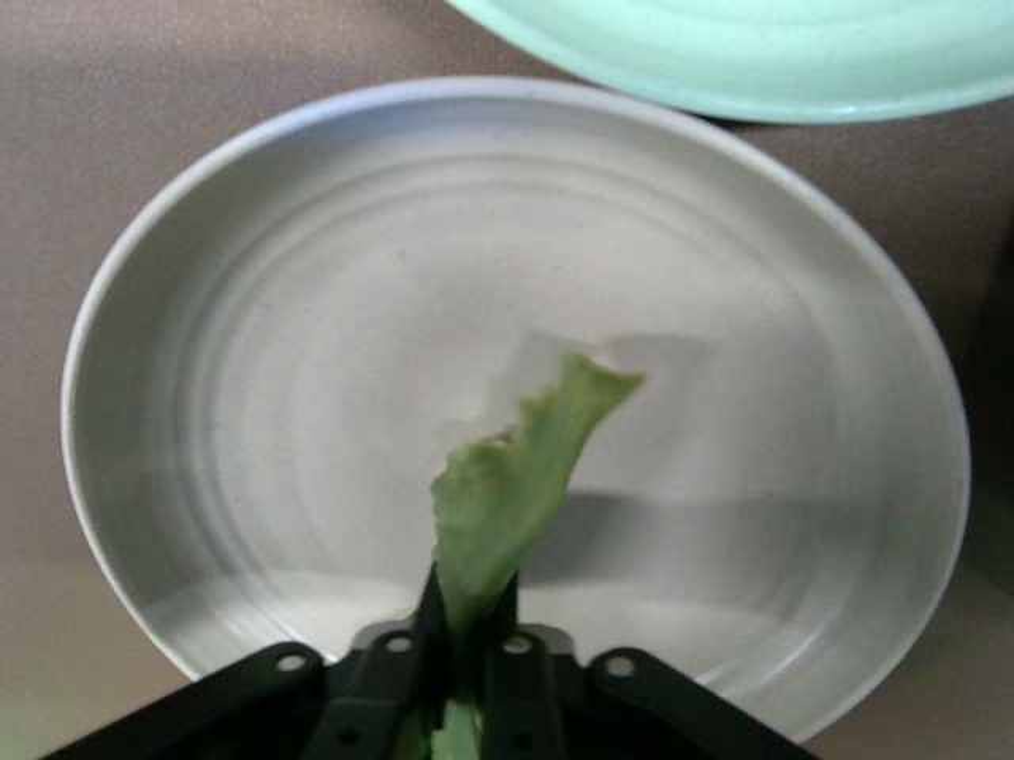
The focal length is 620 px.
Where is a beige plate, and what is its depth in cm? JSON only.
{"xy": [240, 398], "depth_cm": 14.6}
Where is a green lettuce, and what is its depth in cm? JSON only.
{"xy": [515, 477], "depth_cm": 14.1}
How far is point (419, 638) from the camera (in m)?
0.123
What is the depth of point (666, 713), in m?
0.097
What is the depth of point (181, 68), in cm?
12.2
